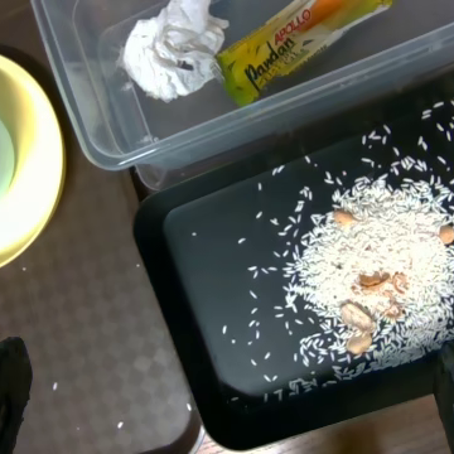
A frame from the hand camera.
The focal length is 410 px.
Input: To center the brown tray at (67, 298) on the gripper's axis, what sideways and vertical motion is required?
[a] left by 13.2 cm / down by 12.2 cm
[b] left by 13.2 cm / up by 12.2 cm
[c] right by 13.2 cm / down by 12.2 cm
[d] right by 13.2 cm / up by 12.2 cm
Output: a
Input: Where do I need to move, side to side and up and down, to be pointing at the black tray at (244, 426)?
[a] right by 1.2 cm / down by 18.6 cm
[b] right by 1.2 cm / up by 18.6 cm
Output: a
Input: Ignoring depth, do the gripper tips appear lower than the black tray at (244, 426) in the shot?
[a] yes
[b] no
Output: b
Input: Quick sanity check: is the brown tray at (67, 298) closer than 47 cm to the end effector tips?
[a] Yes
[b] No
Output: a
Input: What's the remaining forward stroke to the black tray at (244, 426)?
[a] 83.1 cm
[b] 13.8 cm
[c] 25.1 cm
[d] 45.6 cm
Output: b
